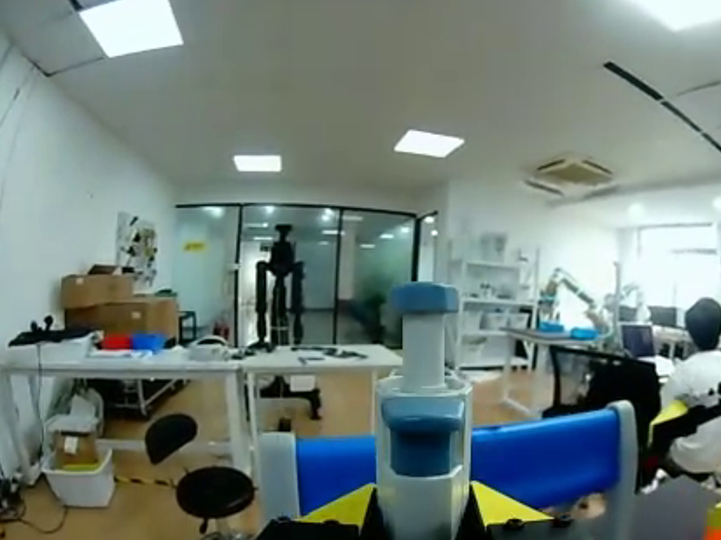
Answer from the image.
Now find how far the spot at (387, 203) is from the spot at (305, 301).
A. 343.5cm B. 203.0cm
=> B
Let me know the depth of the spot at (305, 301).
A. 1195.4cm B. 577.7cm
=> B
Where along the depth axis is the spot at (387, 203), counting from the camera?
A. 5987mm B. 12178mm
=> A
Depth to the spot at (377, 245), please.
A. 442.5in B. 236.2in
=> B
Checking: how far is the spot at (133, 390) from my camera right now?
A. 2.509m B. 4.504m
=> A
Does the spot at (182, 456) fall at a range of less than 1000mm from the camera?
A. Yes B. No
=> B
